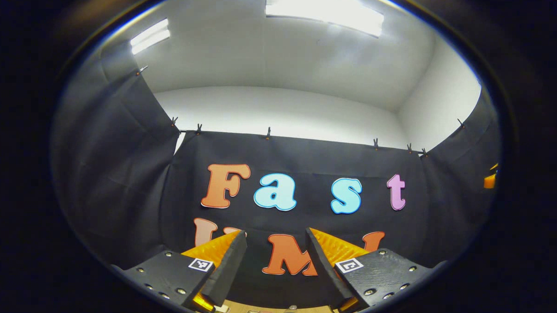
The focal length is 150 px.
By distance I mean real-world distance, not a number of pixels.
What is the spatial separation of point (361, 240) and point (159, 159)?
4.034ft

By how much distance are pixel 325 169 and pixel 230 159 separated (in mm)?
530

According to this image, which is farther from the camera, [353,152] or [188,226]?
[353,152]

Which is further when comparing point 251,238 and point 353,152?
point 353,152

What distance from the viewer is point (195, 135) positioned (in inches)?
33.74

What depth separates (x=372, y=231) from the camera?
57.6cm

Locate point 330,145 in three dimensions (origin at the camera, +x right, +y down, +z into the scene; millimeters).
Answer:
(309, -74, 838)

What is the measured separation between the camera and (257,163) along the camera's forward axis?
0.785 metres

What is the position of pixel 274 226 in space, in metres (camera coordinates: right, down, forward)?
(-0.017, 0.380, 0.632)

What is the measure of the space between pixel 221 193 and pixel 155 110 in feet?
2.185

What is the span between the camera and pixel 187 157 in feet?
2.592

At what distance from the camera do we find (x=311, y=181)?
731mm

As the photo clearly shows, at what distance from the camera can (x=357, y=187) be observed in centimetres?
69.9

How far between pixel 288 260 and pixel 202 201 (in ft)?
1.823

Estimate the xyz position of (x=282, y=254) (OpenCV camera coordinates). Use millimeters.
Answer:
(24, 531, 557)

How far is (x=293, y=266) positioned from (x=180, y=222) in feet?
2.146

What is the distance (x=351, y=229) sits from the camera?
601 mm

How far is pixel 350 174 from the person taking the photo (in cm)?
74.6

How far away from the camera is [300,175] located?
74.7 cm

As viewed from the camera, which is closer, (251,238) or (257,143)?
(251,238)

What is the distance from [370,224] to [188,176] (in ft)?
3.483
